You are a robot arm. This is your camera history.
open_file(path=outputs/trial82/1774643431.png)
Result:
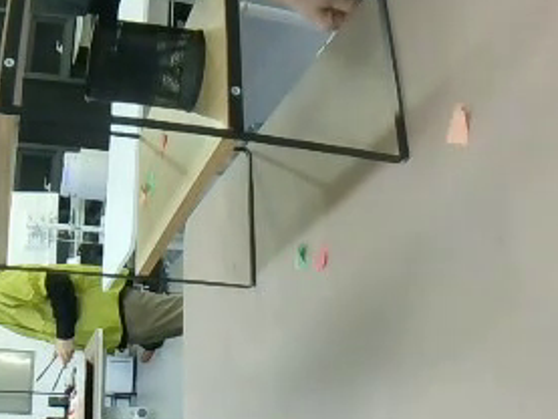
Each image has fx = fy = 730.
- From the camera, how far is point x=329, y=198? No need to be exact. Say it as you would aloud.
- seven hundred sixty-three millimetres
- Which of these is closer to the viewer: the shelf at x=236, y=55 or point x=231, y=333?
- the shelf at x=236, y=55
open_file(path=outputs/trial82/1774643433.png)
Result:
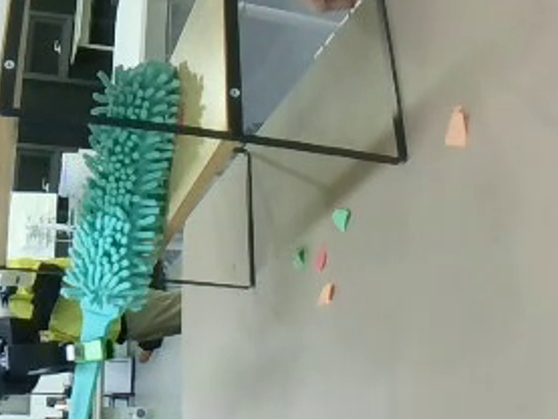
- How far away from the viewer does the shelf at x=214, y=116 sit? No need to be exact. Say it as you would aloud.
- five hundred ninety-five millimetres
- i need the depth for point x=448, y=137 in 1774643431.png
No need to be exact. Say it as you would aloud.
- five hundred sixty-three millimetres
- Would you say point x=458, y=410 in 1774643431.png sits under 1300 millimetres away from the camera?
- yes
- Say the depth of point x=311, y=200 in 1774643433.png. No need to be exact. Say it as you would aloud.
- eight hundred thirteen millimetres
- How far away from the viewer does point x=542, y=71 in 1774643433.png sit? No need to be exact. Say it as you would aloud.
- four hundred fifty-seven millimetres
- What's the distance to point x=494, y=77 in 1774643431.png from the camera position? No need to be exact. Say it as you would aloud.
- five hundred eight millimetres
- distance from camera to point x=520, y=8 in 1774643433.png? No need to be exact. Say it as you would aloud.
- four hundred eighty-one millimetres
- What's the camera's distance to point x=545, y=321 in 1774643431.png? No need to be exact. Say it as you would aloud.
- four hundred thirty-two millimetres
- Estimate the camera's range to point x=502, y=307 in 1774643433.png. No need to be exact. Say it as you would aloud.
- four hundred seventy-five millimetres
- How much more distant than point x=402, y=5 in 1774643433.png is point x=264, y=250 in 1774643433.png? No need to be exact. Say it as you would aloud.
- two hundred eighty-six millimetres
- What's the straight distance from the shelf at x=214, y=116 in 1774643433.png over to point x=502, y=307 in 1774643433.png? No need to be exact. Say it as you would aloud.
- two hundred seventy-seven millimetres
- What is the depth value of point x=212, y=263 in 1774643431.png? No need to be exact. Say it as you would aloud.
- one thousand one hundred sixty-four millimetres
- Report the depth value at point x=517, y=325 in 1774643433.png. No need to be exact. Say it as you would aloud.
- four hundred sixty millimetres
